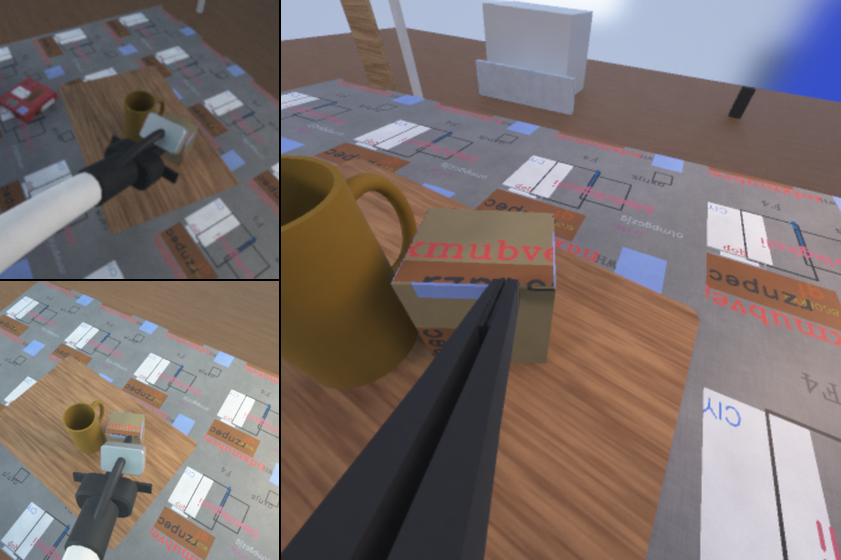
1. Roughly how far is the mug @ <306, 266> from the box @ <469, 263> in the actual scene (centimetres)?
6.0
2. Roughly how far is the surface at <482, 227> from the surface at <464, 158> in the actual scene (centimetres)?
26.8
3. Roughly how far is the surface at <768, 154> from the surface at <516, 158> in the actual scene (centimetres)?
233.8
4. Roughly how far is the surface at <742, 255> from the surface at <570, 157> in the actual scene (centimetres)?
25.2
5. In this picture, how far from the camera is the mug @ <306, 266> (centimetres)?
10.1
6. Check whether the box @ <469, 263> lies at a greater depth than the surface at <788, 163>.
No
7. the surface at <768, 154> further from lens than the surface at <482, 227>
Yes
